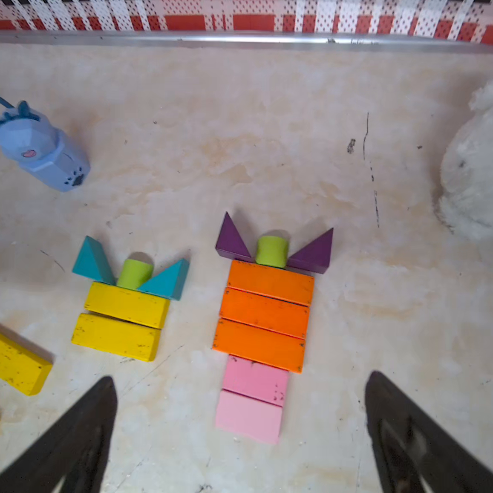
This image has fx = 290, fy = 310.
Moving a pointer leftward across the image, is the pink bar seen at [254, 380] reached after the yellow bar seen at [118, 337]?
Answer:
No
If the camera had to face the yellow bar seen at [118, 337] squarely, which way would it rotate, left or right?
Answer:
Left
